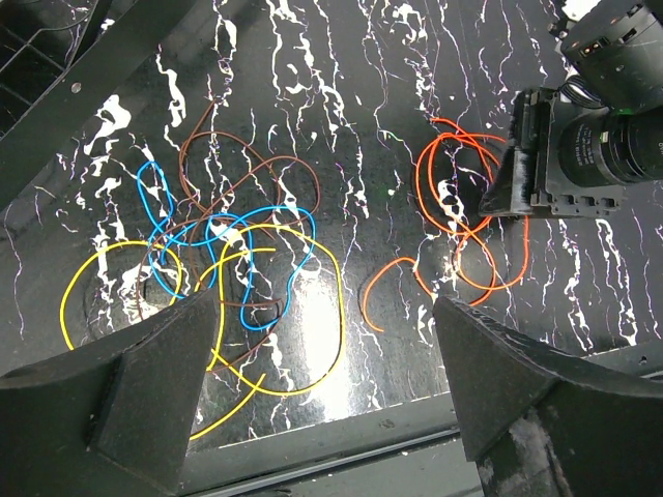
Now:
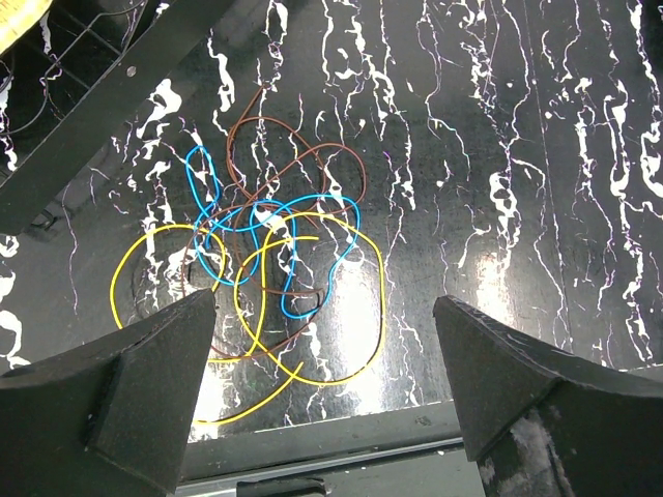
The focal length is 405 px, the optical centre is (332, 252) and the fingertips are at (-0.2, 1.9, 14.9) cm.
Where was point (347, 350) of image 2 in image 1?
[308, 358]
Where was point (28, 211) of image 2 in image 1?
out of view
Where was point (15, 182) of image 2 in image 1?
out of view
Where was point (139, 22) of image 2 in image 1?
[83, 38]
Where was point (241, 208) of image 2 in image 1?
[196, 222]
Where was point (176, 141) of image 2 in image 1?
[126, 157]
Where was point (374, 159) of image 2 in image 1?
[327, 171]
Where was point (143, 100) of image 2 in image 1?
[90, 117]
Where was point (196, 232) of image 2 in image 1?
[150, 248]
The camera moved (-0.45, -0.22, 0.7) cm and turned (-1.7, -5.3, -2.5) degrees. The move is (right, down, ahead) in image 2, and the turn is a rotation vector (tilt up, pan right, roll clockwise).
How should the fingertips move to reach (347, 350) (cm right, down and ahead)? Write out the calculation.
Match in image 1: (308, 358)
Lens distortion: small
With the camera's turn undone = (308, 358) rotated by (1.7, 5.3, 2.5) degrees = (341, 345)
Disparity in x = 341 - 347 = -6 px, too small to triangulate
Depth ~ 34.8 cm
Right of the camera = (x - centre x) * depth / focal length = (347 - 332) * 34.8 / 405 = 1.3 cm
Down from the camera = (y - centre y) * depth / focal length = (350 - 252) * 34.8 / 405 = 8.4 cm
Offset = (right, down, depth) - fingertips = (1.3, 8.4, 34.8) - (-0.2, 1.9, 14.9) = (1.5, 6.5, 19.9) cm
Would the fingertips close on that exact spot? no
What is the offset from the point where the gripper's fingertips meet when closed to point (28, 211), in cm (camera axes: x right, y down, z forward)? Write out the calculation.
Match in image 1: out of view, so can't triangulate
Depth ~ 29.1 cm
Right of the camera ~ -22.2 cm
Down from the camera ~ -3.0 cm
Offset = (right, down, depth) - fingertips = (-22.2, -3.0, 29.1) - (-0.2, 1.9, 14.9) = (-22.0, -4.9, 14.2) cm
Would the fingertips close on that exact spot? no
